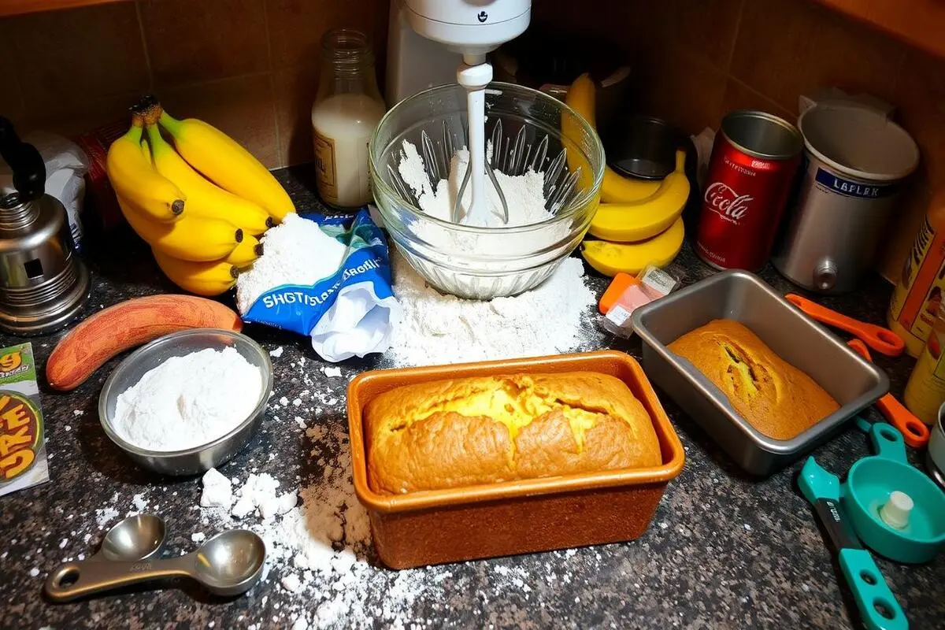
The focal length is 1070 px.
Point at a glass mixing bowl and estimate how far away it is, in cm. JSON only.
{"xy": [510, 155], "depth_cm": 100.0}
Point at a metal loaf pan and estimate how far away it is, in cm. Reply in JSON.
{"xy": [512, 502], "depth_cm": 71.1}
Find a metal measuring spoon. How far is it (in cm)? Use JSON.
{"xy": [200, 565], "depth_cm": 73.2}
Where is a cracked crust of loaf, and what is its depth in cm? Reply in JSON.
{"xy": [505, 431], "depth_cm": 73.1}
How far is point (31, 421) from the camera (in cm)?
81.7
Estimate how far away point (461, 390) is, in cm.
75.8
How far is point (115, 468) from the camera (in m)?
0.80
